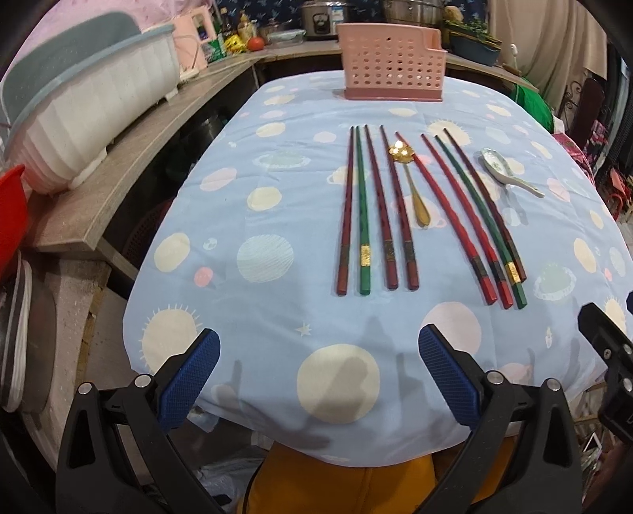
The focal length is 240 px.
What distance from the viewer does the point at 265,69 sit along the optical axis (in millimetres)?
711

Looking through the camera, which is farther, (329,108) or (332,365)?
(329,108)

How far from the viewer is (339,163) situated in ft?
0.833

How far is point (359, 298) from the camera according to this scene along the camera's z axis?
0.548 feet

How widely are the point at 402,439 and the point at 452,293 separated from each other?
4.24 inches

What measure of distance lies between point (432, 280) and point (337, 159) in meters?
0.168

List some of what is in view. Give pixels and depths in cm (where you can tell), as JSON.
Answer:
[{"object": "pink perforated utensil holder", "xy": [391, 65], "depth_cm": 29.6}, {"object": "white ceramic soup spoon", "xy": [503, 169], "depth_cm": 22.3}, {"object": "white dish rack", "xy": [87, 106]}, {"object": "red basin", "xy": [12, 206]}, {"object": "wooden counter", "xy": [131, 157], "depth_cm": 22.5}, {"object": "gold flower-headed spoon", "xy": [414, 185], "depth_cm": 22.2}]

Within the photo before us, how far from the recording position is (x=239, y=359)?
0.152m

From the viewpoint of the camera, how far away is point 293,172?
25.3 cm

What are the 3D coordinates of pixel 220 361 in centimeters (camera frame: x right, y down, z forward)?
(-6.9, 7.5, 15.2)

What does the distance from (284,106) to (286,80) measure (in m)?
0.215

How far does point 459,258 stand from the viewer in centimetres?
17.2

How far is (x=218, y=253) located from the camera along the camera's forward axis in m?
0.204

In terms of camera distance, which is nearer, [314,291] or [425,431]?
[425,431]

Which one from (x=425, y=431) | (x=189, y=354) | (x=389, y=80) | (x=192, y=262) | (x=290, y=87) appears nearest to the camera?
(x=189, y=354)

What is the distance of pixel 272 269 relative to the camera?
189 millimetres

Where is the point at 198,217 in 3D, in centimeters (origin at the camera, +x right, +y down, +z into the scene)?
(-12.7, -4.2, 23.5)

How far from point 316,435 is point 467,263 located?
16.7 centimetres
